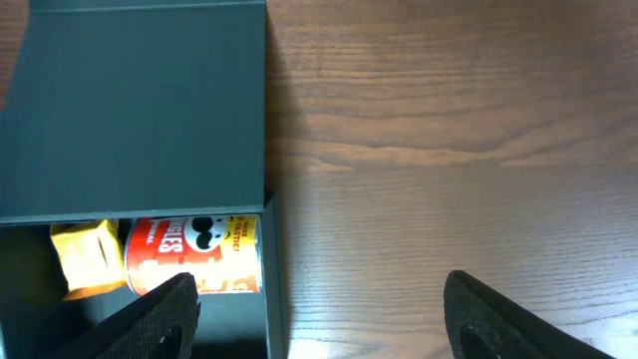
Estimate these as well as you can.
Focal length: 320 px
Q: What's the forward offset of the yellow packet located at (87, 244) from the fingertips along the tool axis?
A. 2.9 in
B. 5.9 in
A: B.
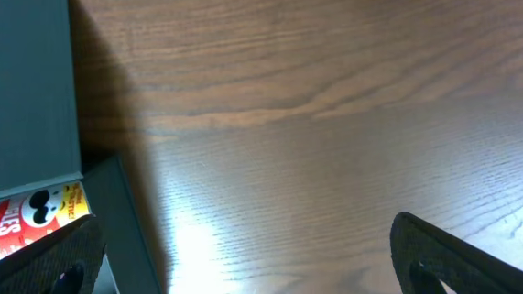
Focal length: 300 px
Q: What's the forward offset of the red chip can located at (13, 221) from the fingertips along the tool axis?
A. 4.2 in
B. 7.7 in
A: A.
